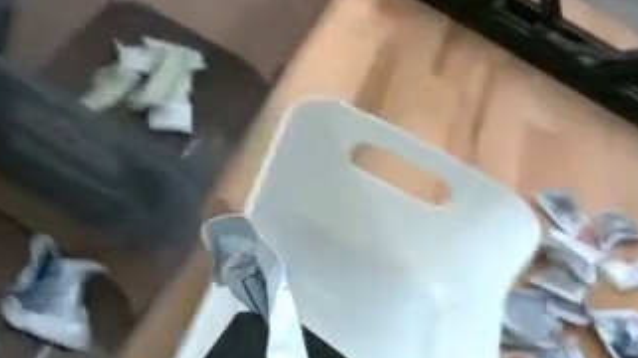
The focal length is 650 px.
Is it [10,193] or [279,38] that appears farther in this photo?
[279,38]

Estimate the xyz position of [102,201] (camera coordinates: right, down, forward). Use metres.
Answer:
(-0.098, 0.010, 0.280)

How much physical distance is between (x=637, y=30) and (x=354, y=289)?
1.590 ft

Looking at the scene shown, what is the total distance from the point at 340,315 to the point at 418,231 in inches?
2.42

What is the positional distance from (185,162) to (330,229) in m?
0.090

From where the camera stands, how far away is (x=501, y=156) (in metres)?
0.500

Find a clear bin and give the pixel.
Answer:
(76, 150)

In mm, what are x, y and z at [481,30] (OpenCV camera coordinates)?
(137, -127, 597)

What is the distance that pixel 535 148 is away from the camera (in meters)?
0.523

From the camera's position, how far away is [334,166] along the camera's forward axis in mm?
345

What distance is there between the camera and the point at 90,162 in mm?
266

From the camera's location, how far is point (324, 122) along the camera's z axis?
1.078 feet

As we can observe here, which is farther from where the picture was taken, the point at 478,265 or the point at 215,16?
the point at 215,16

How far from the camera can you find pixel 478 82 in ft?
1.799

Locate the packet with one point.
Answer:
[253,295]

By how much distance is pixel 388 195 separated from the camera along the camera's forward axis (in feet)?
1.148

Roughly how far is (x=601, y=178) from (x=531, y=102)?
0.081 meters

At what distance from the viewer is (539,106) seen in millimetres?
564

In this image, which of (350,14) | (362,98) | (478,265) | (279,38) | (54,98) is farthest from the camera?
(350,14)
